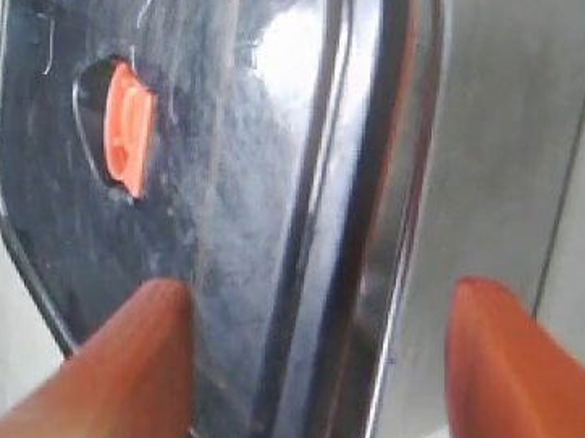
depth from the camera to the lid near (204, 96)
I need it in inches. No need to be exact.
6in
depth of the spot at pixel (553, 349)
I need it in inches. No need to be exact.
4in
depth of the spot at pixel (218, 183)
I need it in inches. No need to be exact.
6in
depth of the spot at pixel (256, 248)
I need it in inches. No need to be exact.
6in
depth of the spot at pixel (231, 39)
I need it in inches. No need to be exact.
6in
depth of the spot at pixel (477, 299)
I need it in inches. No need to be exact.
4in
